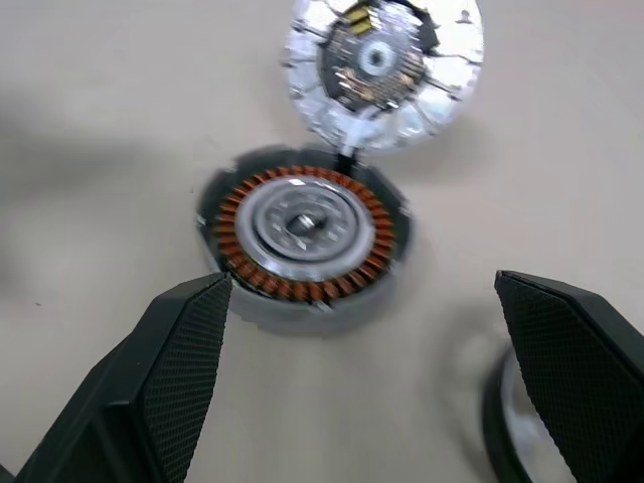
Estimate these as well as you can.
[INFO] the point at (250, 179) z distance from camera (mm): 186
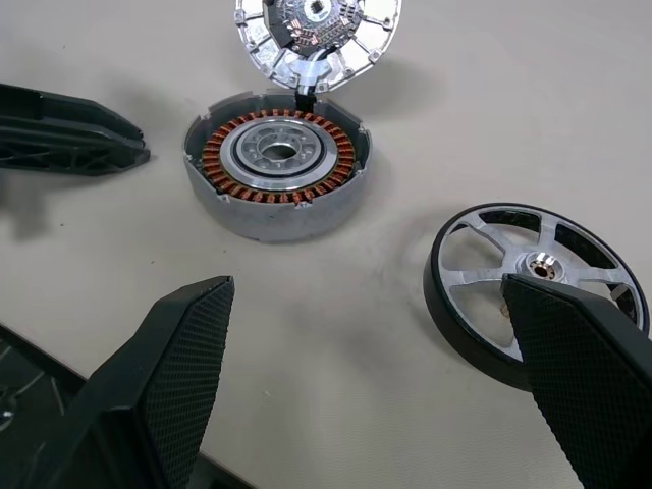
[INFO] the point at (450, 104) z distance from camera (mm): 264
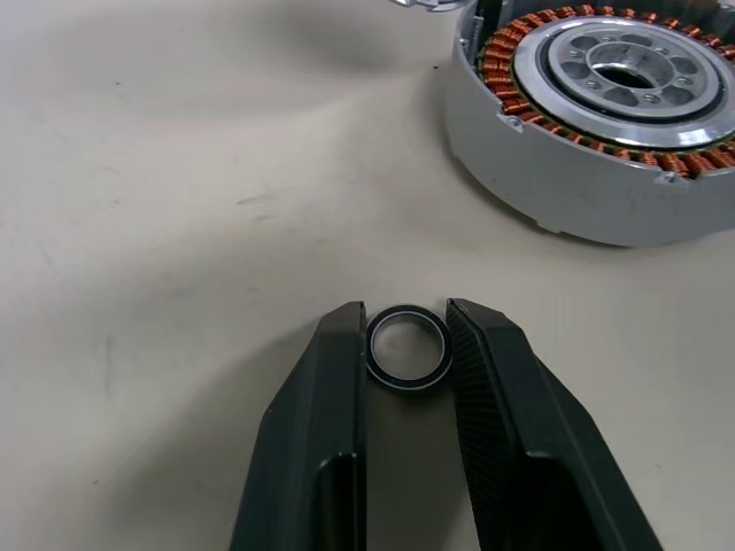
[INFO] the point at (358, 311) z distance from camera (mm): 95
